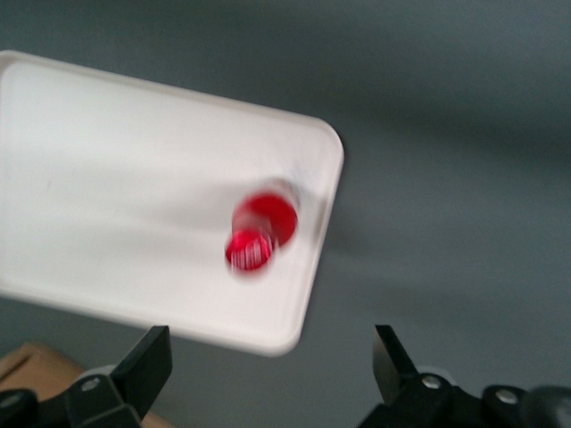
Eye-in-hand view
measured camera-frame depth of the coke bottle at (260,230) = 202 millimeters
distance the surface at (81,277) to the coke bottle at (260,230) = 309 millimeters
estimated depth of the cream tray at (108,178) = 376 millimeters
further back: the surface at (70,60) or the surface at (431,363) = The surface at (431,363)
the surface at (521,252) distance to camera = 383 millimeters
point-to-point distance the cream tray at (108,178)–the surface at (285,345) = 280 millimeters
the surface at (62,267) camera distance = 399 millimeters
